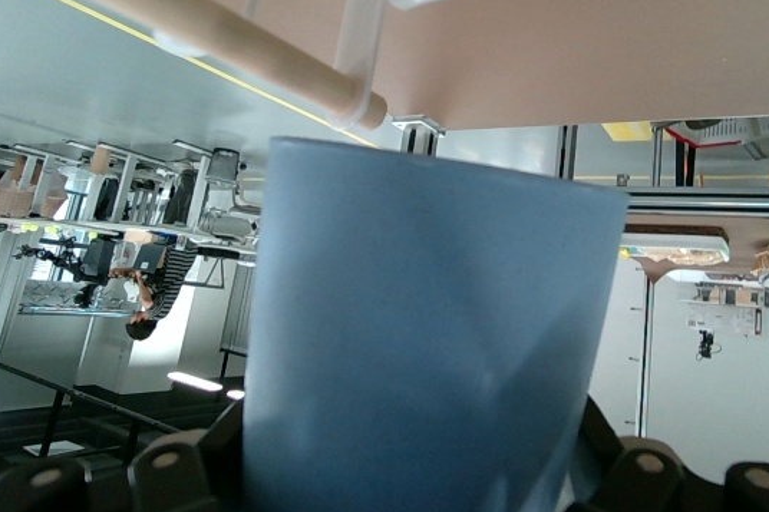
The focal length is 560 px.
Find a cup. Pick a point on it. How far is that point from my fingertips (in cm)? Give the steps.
Where the fingertips would meet: at (421, 388), depth ≈ 16.4 cm
Cup: at (425, 330), depth ≈ 12.7 cm
Forward = object depth - fingertip depth = 12.7 - 16.4 = -3.7 cm
Right of the fingertips ≈ 0.3 cm
Down from the fingertips ≈ -2.7 cm
Distance = √(forward² + right² + down²) = √((-3.7)² + 0.3² + (-2.7)²) = 4.6 cm
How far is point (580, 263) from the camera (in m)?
0.133
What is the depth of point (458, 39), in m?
0.504
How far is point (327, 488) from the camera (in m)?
0.135
